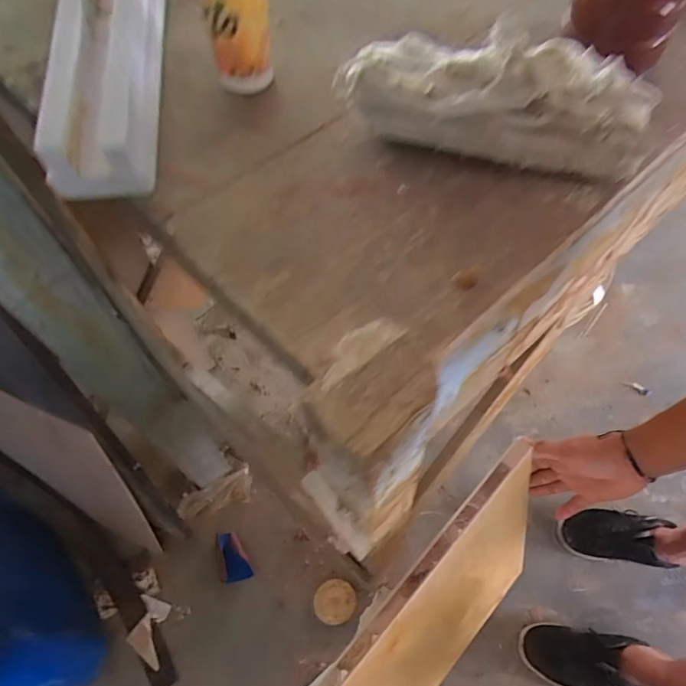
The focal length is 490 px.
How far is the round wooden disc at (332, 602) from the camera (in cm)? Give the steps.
Opposite edges: (335, 578), (335, 626)
Physical size: about 9.9 cm
Size in pixels = 626 - 578 = 48 px
Depth = focal length * physical size / size in pixels = 490 * 9.9 / 48 = 101.1 cm
